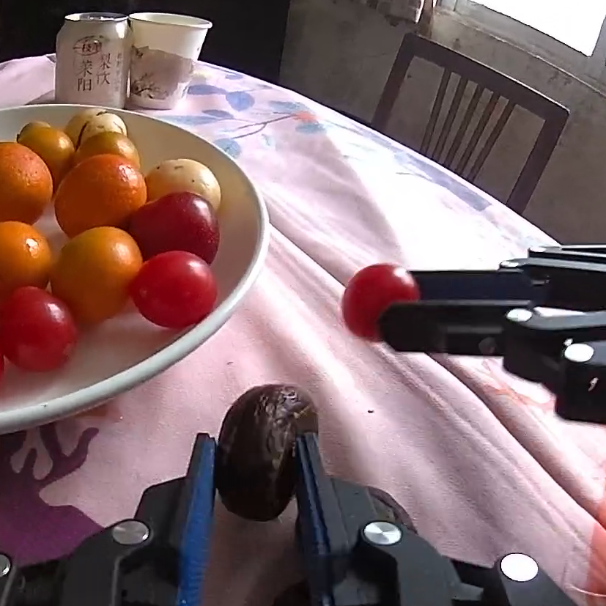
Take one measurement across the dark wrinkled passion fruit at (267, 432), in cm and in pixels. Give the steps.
True size ≈ 4.1 cm
Edge pixels: (237, 515), (285, 384)
Size in the image = √((285 - 237)² + (515 - 384)²) = 140 px
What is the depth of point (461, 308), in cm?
13.4
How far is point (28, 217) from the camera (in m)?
0.19
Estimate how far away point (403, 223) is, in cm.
29.1
